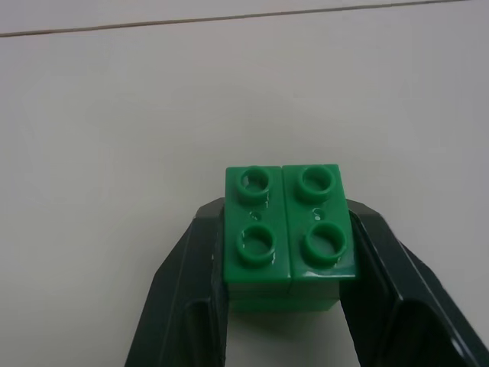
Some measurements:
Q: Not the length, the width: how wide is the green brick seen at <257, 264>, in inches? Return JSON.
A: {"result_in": 0.6}
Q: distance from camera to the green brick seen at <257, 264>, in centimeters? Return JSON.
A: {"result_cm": 6.7}
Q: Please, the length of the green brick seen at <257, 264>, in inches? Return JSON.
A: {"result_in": 1.3}
